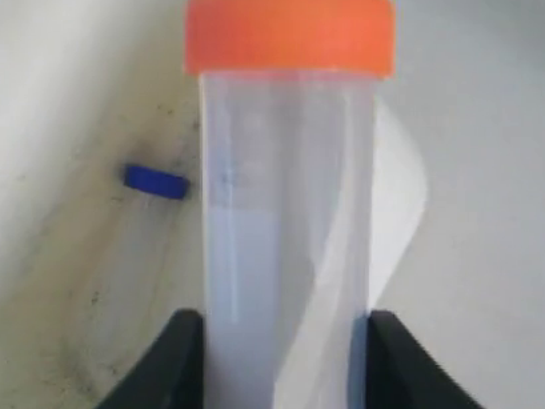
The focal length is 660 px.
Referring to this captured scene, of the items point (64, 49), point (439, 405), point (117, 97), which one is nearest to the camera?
point (439, 405)

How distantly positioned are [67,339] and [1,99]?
0.167 m

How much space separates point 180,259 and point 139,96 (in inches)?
3.76

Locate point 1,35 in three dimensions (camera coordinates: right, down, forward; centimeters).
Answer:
(-11.2, -7.0, 27.5)

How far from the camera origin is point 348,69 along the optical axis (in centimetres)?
9.1

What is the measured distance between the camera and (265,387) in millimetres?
94

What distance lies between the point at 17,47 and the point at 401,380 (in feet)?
0.815

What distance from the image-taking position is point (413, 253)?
326 millimetres

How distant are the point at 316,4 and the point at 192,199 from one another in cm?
30.0

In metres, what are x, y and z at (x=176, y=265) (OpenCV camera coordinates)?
(-0.055, 0.035, 0.381)

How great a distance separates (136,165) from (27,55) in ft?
0.349

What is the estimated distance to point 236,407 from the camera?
8.5 cm

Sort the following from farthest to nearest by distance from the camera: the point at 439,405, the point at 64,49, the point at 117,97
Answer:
1. the point at 117,97
2. the point at 64,49
3. the point at 439,405

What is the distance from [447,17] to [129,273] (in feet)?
0.750

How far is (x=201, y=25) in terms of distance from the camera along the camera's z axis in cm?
9.3

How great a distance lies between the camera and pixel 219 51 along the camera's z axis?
0.300ft

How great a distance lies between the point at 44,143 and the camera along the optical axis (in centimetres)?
31.9

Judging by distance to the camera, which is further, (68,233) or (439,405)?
(68,233)

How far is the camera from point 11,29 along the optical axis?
27.7 centimetres

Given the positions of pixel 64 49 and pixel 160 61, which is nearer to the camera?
pixel 64 49

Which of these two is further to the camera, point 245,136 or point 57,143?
point 57,143

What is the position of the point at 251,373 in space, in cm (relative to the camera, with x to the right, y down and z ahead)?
(-0.3, 2.4, 9.5)

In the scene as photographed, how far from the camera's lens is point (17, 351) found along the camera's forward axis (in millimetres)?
367
